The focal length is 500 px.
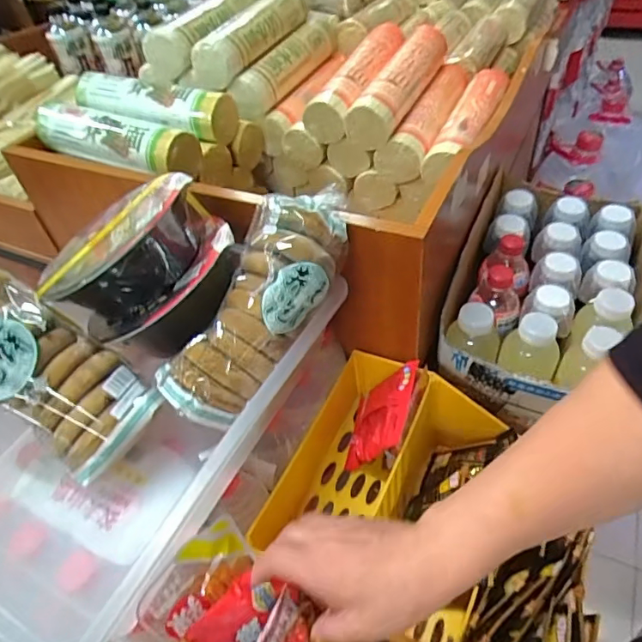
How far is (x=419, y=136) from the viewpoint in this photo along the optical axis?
0.659 metres

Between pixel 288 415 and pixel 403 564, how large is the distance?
0.937ft

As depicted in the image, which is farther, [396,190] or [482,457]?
[396,190]

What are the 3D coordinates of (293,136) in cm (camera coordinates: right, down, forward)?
(-3.8, -25.8, 70.0)

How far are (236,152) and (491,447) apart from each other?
20.19 inches

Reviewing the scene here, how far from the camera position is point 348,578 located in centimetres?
32.7

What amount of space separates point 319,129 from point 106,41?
0.626 m

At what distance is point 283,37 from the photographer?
0.755 meters

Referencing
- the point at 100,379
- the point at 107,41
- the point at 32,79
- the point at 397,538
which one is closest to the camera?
the point at 397,538

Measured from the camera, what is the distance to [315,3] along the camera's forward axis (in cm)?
87.8

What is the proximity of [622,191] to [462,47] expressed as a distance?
0.657 metres

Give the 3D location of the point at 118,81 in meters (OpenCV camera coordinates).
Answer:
(-0.274, -0.324, 0.677)

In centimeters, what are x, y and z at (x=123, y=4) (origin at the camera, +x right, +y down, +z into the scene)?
(-44.3, -70.9, 111.9)

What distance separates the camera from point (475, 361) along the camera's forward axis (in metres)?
0.584

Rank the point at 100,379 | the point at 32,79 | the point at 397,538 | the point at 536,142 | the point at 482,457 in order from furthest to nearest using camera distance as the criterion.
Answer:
1. the point at 536,142
2. the point at 32,79
3. the point at 482,457
4. the point at 100,379
5. the point at 397,538

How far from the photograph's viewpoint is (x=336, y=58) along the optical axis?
0.822 m

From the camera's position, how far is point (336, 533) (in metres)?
0.354

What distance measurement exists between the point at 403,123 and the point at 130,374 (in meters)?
0.471

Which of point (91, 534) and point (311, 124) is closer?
point (91, 534)

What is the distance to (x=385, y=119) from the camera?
2.074ft

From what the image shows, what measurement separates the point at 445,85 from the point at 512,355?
412 mm

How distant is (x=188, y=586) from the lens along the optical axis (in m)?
0.382

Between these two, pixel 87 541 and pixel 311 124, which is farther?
pixel 311 124
